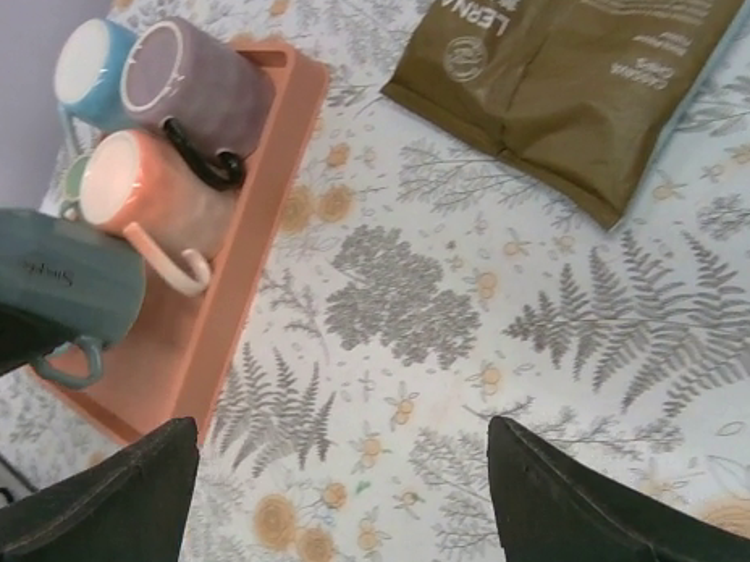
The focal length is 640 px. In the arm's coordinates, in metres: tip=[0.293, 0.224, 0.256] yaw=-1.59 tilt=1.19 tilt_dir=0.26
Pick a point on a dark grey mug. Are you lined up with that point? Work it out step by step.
Dark grey mug: at (57, 268)
Spot straight below the gripper: (595, 468)
Offset right in the picture ~ -0.292 m
Offset up in the picture ~ 0.129 m
Picture right, in the arm's axes = (cos(yaw), sin(yaw)) = (cos(-1.59), sin(-1.59)) = (-0.019, -1.000)
Picture up, in the arm's axes = (-sin(yaw), cos(yaw)) = (1.000, -0.019)
Move = offset right * picture right + offset up * picture up = -0.292 * (-0.019, -1.000) + 0.129 * (1.000, -0.019) = (0.135, 0.290) m
New position = tip + move = (0.293, 0.224) + (0.135, 0.290) = (0.428, 0.514) m
Length of the move = sqrt(0.135**2 + 0.290**2) = 0.320 m
Lined up (within 0.02 m)? 0.320 >= 0.02, so no
